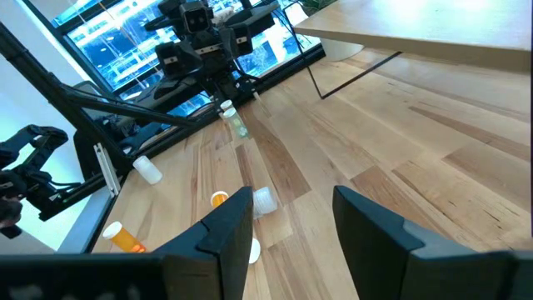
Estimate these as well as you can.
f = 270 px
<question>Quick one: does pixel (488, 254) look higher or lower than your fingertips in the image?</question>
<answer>Pixel (488, 254) is lower in the image.</answer>
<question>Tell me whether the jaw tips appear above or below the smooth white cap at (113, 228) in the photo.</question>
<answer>In the photo, the jaw tips are above the smooth white cap at (113, 228).</answer>
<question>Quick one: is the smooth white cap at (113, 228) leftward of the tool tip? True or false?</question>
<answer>true</answer>
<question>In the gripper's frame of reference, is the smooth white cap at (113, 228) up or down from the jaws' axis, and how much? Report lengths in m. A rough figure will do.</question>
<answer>It's 0.18m down.</answer>
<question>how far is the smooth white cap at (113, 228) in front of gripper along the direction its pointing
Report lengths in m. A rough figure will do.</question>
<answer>About 0.22m along the axis.</answer>
